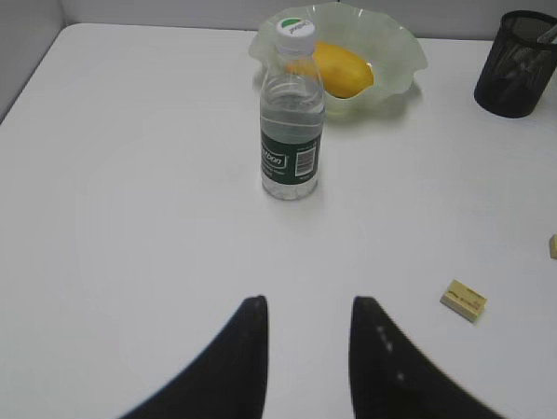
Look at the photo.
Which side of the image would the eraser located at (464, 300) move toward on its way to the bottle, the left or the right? Left
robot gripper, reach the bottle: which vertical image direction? Up
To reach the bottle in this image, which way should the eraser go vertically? Up
